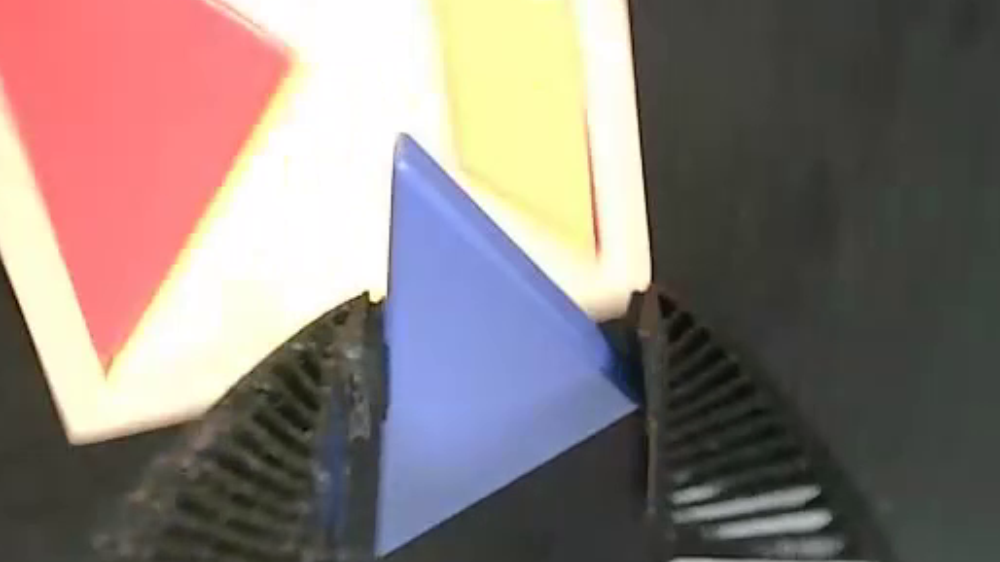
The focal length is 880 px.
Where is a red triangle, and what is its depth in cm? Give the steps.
Pixel: (137, 80)
Opposite edges: (3, 86), (225, 5)
Apparent span = √((225 - 3)² + (86 - 5)²) = 236 px
True span ≈ 4.0 cm
Distance = focal length × true span / apparent span = 880 × 4.0 / 236 = 14.9 cm
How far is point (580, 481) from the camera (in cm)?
21.6
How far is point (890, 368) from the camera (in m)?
0.228
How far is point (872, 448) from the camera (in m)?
0.236
